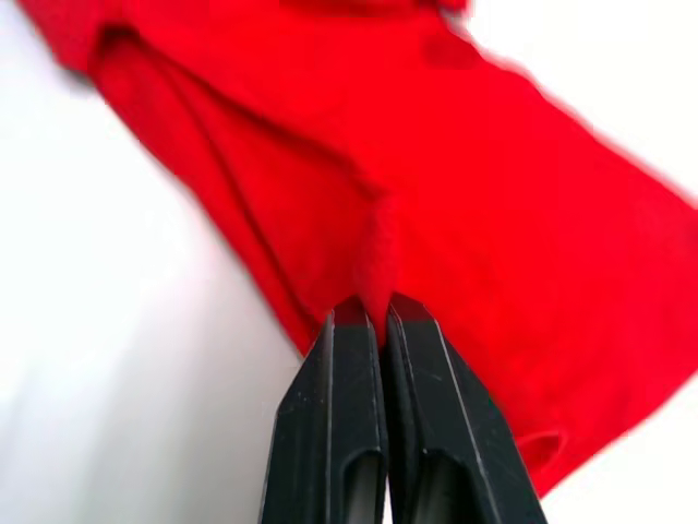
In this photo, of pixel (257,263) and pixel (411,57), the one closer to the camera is pixel (257,263).
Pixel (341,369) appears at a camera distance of 64 mm.
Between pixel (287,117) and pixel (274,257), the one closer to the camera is pixel (274,257).
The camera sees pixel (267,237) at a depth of 150 mm.
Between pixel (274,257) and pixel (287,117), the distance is 66 mm.
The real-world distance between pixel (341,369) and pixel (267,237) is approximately 93 mm.
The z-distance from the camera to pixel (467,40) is 238 mm.
